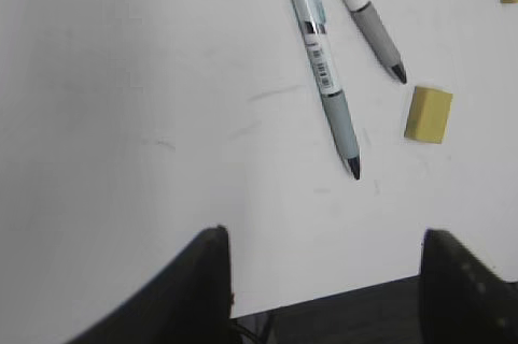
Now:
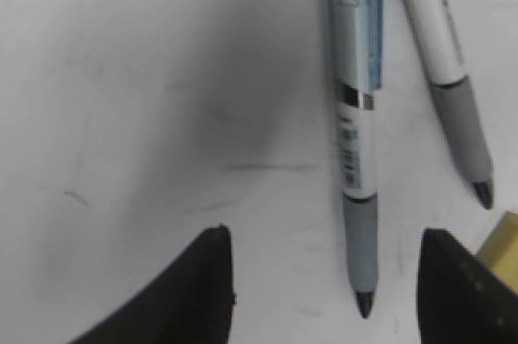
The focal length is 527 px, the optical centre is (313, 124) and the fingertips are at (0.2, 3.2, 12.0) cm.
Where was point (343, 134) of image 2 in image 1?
[313, 54]
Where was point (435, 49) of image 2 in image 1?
out of view
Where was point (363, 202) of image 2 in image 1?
[336, 95]
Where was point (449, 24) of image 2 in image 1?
out of view
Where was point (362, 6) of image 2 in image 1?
out of view
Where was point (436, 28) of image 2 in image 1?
out of view
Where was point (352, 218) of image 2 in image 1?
[331, 108]
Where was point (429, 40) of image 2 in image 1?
out of view
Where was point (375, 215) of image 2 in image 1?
[345, 103]
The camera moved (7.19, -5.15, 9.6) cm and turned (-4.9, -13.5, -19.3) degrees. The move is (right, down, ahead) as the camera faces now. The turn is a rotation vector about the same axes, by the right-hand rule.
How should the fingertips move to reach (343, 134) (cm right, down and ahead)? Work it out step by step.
Same point in image 1: (313, 54)
Lens distortion: small
Without the rotation = (313, 54) rotated by (4.9, 13.5, 19.3) degrees = (471, 31)
Parallax in x = 471 - 343 = 128 px
Pixels from centre = 471 - 313 = 158 px
Depth = (focal length * move right - pixels from centre * move ahead) / parallax = (527 * 7.19 - 158 * 9.6) / 128 = (3789.13 - 1516.8) / 128 = 2272.33 / 128 = 17.8 cm
Right of the camera = (x - centre x) * depth / focal length = (343 - 313) * 17.8 / 527 = 1.0 cm
Down from the camera = (y - centre y) * depth / focal length = (134 - 124) * 17.8 / 527 = 0.3 cm
From the fingertips = (right, down, depth) - fingertips = (1.0, 0.3, 17.8) - (0.2, 3.2, 12.0) = (0.8, -2.9, 5.8) cm
Would closing now pinch that exact spot? no
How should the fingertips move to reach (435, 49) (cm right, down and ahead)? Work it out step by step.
Same point in image 1: out of view, so can't triangulate
Estimated depth ~ 17.2 cm
Right of the camera = (x - centre x) * depth / focal length = (435 - 313) * 17.2 / 527 = 4.0 cm
Down from the camera = (y - centre y) * depth / focal length = (49 - 124) * 17.2 / 527 = -2.4 cm
From the fingertips = (right, down, depth) - fingertips = (4.0, -2.4, 17.2) - (0.2, 3.2, 12.0) = (3.8, -5.6, 5.2) cm
Would closing now pinch that exact spot? no
